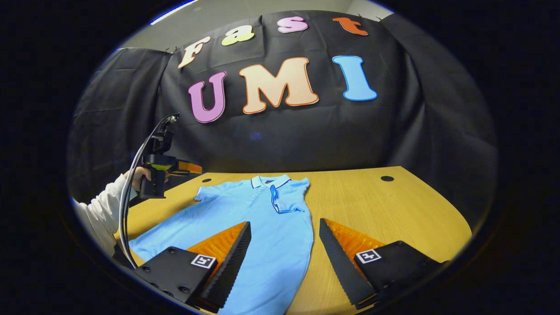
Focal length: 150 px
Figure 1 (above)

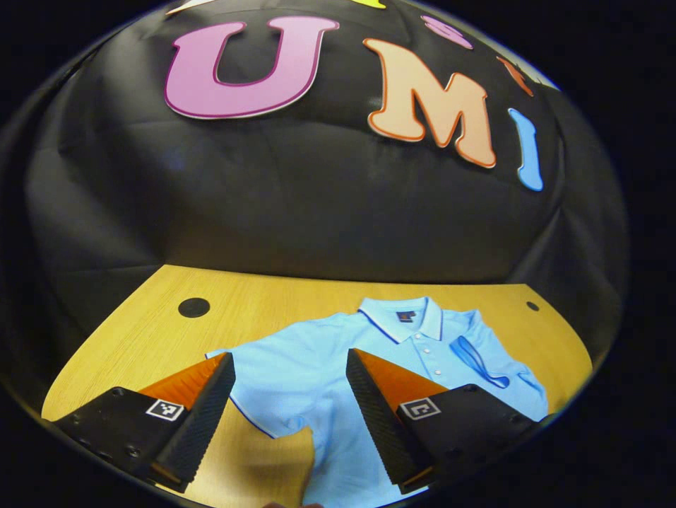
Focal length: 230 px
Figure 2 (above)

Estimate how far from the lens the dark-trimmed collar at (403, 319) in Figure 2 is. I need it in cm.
37.7

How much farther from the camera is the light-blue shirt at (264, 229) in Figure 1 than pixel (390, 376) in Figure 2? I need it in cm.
19.7

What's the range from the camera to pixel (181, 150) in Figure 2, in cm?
28.5

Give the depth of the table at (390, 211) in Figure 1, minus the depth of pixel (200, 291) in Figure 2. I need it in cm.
-9.0

